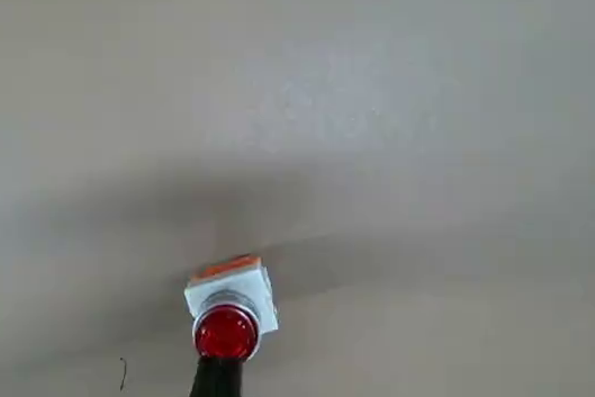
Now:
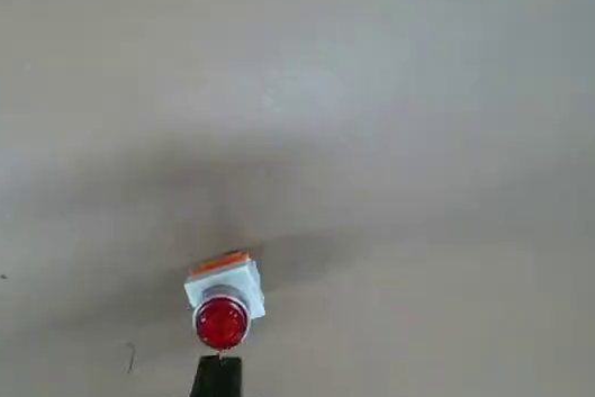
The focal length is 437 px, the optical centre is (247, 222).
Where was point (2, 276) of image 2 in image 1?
out of view
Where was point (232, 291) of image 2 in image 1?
[239, 298]
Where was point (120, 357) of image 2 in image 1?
[113, 374]
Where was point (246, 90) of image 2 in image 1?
[258, 77]
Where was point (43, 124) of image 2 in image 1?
[35, 112]
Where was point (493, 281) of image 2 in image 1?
[535, 295]
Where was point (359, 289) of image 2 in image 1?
[382, 302]
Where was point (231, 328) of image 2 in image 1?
[237, 339]
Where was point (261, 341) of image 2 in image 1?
[271, 359]
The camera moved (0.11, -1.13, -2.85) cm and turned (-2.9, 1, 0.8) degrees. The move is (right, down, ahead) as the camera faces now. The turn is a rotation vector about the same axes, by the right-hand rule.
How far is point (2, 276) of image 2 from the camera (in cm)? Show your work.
Same point in image 1: out of view, so can't triangulate
Depth ≈ 28.2 cm
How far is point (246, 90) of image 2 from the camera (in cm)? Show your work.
Same point in image 1: (258, 77)
Lens distortion: small
Without the rotation = (258, 77) rotated by (2.9, -1, -0.8) degrees = (248, 52)
Parallax in y = 52 - 90 = -38 px
Pixels from centre = 52 - 222 = -170 px
Depth = (focal length · move down - pixels from centre · move ahead) / parallax = (437 · (-1.13) - (-170) · (-2.85)) / (-38) = (-493.81 - 484.5) / (-38) = -978.31 / (-38) = 25.7 cm
